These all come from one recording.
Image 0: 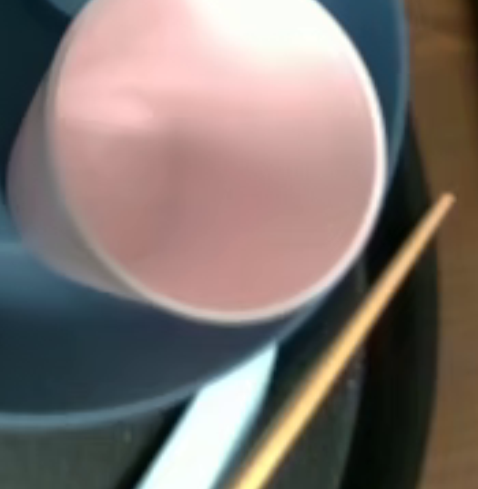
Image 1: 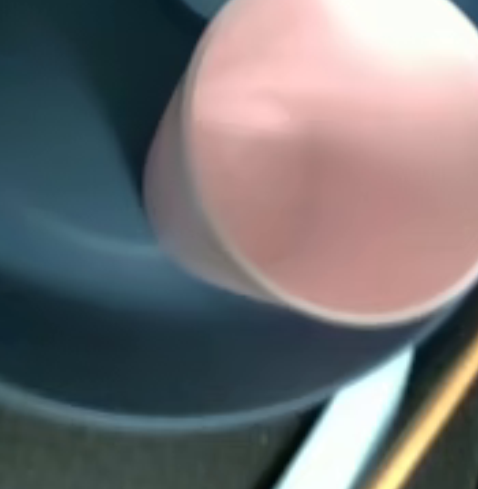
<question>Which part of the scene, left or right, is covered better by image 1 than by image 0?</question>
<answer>left</answer>
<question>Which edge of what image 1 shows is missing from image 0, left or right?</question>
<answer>left</answer>
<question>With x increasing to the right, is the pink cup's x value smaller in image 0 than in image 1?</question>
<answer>yes</answer>
